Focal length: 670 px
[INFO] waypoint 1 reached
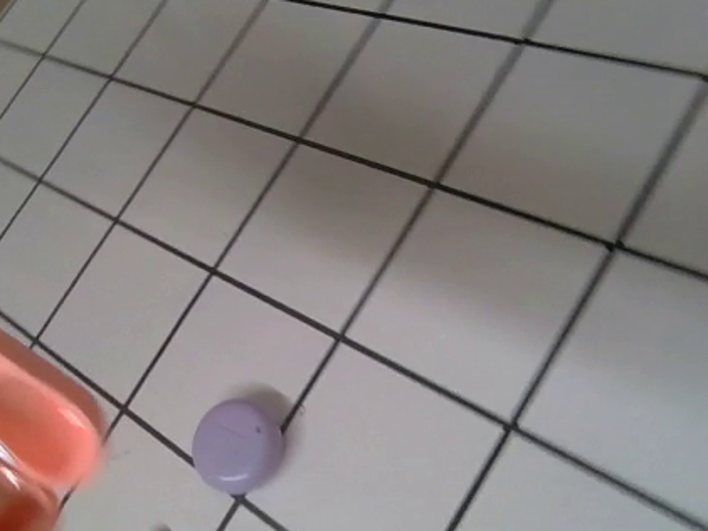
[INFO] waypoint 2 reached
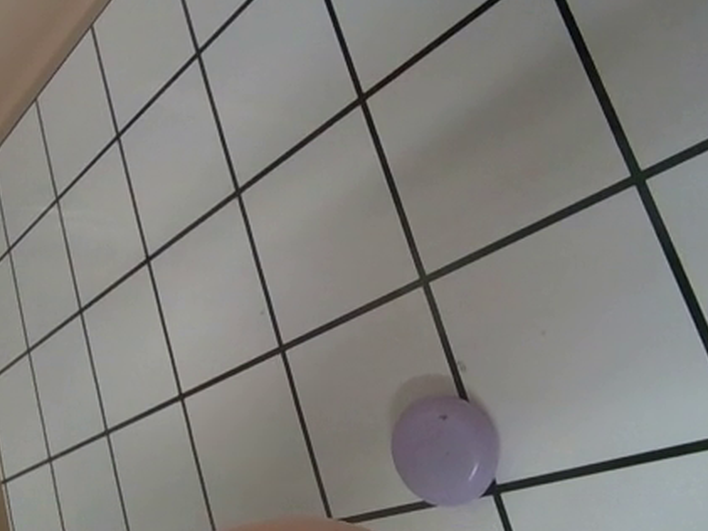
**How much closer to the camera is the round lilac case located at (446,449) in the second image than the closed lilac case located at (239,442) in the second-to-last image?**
51mm

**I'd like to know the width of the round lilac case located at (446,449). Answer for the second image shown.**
About 46mm

